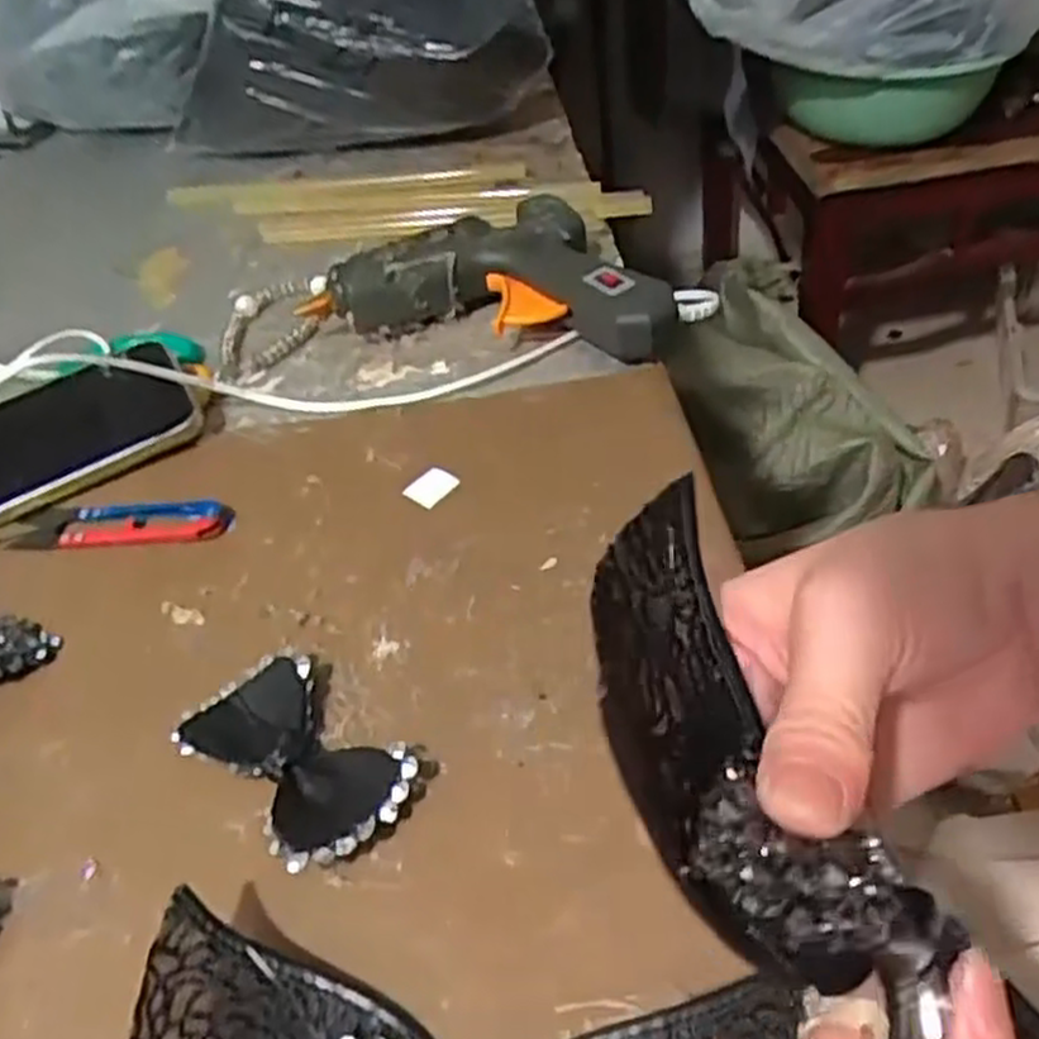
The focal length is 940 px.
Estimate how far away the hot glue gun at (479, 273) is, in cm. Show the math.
Endpoints: (333, 265), (719, 306)
Real span ~ 23.3 cm
Apparent span = sqrt((719 - 333)**2 + (306 - 265)**2) = 388 px
Depth = focal length * real span / apparent span = 940 * 23.3 / 388 = 56.4 cm
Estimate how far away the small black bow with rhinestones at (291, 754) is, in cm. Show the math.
Endpoints: (240, 682), (380, 838)
Real span ~ 7.9 cm
Apparent span = sqrt((380 - 240)**2 + (838 - 682)**2) = 210 px
Depth = focal length * real span / apparent span = 940 * 7.9 / 210 = 35.4 cm
